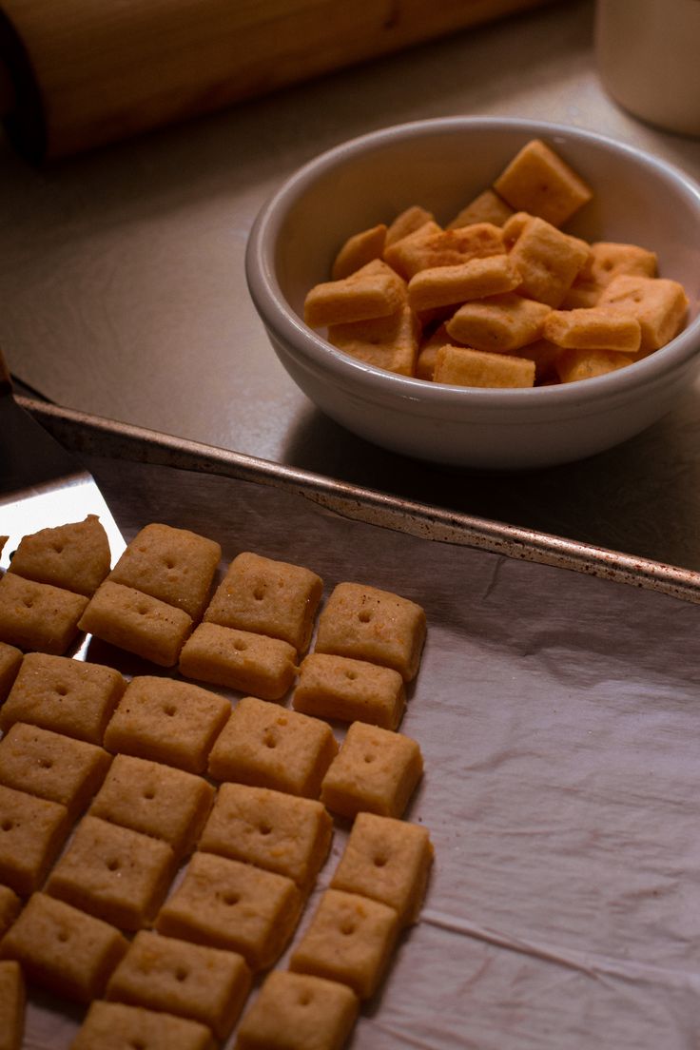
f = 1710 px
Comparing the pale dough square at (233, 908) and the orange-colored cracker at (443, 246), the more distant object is the orange-colored cracker.
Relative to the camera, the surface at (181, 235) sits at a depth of 52.3 centimeters.
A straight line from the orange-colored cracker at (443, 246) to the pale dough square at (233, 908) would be 17.3 centimeters long.
